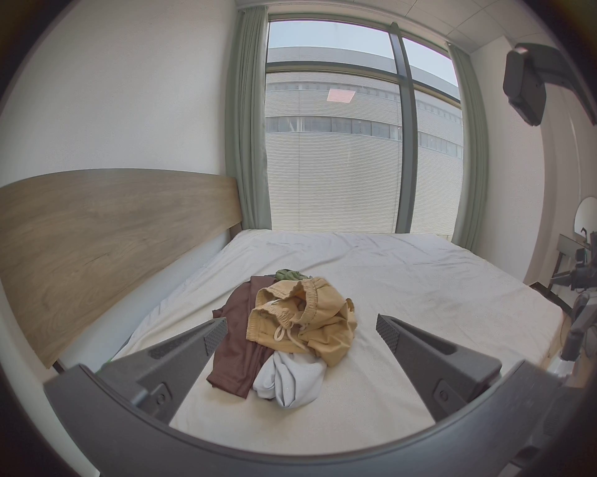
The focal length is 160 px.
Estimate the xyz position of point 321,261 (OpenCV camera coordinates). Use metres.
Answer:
(0.124, 0.119, 0.837)

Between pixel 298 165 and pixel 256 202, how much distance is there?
52.1cm

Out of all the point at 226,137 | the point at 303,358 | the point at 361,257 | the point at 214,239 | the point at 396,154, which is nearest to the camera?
the point at 303,358

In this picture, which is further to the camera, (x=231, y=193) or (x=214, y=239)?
(x=231, y=193)

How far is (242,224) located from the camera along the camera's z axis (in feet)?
4.663

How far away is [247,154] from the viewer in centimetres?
120.2

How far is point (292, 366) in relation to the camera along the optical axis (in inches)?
10.27

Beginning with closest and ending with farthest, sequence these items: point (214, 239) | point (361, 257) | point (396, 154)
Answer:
point (361, 257) → point (214, 239) → point (396, 154)

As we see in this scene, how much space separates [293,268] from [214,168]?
95.2cm

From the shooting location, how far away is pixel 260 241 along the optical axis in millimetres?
1138

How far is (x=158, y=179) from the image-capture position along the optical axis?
1.626ft

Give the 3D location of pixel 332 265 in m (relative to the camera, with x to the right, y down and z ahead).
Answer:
(0.176, 0.134, 0.802)

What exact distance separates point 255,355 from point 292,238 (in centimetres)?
95.0

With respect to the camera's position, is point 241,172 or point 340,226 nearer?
point 241,172

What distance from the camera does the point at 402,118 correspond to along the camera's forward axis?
123.5 cm

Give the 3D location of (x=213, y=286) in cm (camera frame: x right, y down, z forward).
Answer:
(-34.2, 19.3, 59.7)

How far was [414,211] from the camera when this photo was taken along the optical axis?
4.669 ft

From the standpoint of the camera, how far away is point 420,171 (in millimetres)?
1308

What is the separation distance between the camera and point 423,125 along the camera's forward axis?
3.851 feet

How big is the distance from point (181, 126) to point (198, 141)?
179mm

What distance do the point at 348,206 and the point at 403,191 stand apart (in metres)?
0.615

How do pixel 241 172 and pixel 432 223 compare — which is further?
pixel 432 223

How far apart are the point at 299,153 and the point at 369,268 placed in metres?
1.187
